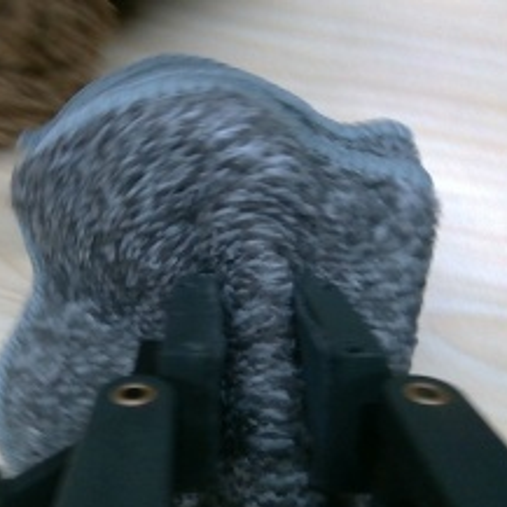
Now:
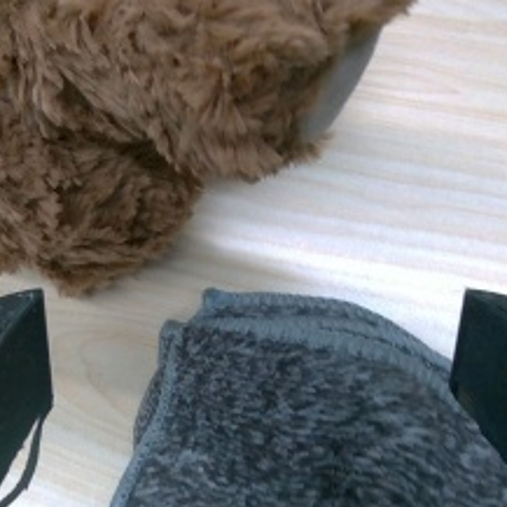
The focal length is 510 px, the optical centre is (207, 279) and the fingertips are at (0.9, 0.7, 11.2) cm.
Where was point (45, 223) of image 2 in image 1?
out of view
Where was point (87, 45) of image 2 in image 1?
out of view
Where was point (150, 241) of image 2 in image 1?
[54, 76]
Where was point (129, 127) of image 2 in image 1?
out of view
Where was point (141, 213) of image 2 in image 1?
[40, 30]
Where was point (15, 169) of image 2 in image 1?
out of view
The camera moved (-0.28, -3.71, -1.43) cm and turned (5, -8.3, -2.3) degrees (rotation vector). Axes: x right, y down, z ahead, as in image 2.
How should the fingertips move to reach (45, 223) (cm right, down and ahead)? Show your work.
Same point in image 1: out of view, so can't triangulate
Depth by eye ≈ 15.7 cm
Right of the camera = (x - centre x) × depth / focal length = (45 - 207) × 15.7 / 510 = -5.0 cm
Down from the camera = (y - centre y) × depth / focal length = (223 - 279) × 15.7 / 510 = -1.7 cm
From the fingertips = (right, down, depth) - fingertips = (-5.0, -1.7, 15.7) - (0.9, 0.7, 11.2) = (-5.9, -2.4, 4.5) cm
Between the fingers? no
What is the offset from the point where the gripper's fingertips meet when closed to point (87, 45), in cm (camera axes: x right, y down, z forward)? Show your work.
Same point in image 1: out of view, so can't triangulate
Depth by eye ≈ 11.8 cm
Right of the camera = (x - centre x) × depth / focal length = (87 - 207) × 11.8 / 510 = -2.8 cm
Down from the camera = (y - centre y) × depth / focal length = (45 - 279) × 11.8 / 510 = -5.4 cm
From the fingertips = (right, down, depth) - fingertips = (-2.8, -5.4, 11.8) - (0.9, 0.7, 11.2) = (-3.7, -6.1, 0.6) cm
Between the fingers? no
